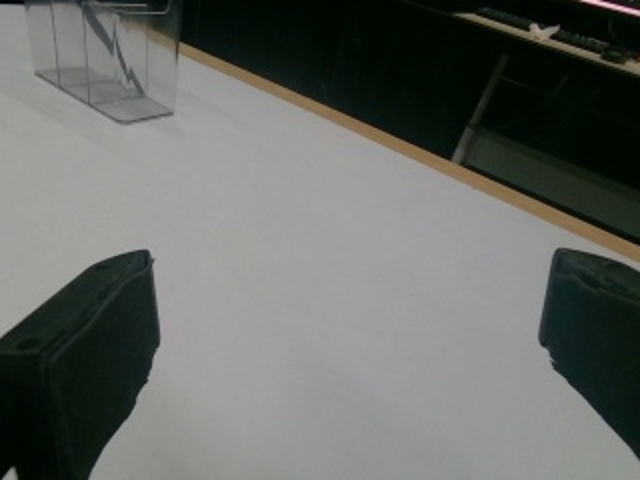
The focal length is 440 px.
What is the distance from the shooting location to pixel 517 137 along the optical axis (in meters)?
1.602

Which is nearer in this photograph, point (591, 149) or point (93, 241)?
point (93, 241)

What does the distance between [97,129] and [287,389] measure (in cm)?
26.6

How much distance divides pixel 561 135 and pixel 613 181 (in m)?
0.235

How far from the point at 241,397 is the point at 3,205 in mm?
178

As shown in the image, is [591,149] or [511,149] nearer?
[591,149]

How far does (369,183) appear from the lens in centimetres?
37.9

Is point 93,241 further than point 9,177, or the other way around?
point 9,177

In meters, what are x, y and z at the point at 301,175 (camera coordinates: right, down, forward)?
(-0.016, -0.054, 0.359)

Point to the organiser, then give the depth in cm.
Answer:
(105, 55), 32.7 cm

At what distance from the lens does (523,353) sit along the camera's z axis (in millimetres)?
248

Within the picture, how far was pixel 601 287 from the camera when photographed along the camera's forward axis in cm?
7.7

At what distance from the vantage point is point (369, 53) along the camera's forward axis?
1575mm

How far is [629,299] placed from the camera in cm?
7.2

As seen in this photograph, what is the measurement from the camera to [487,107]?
1591 millimetres

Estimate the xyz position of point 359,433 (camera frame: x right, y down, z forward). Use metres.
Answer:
(0.016, 0.081, 0.182)

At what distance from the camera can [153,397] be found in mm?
171

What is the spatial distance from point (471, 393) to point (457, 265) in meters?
0.111
